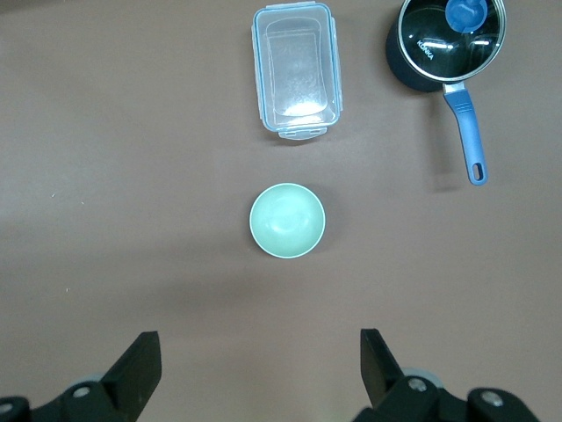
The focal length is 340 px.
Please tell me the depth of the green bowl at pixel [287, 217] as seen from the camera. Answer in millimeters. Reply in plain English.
From the lens, the green bowl at pixel [287, 217] is about 651 millimeters away.
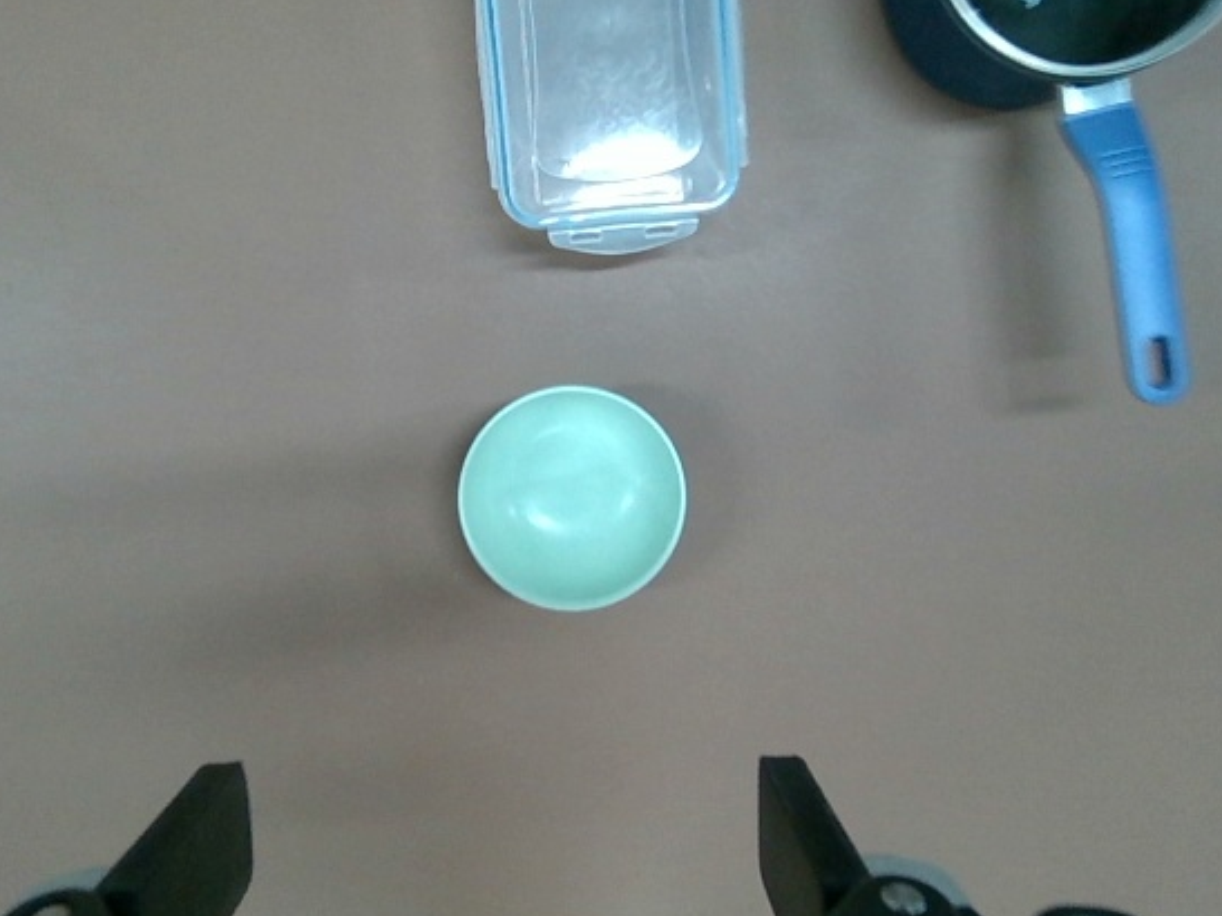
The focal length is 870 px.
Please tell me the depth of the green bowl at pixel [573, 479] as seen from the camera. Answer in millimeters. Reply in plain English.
From the lens, the green bowl at pixel [573, 479] is about 556 millimeters away.
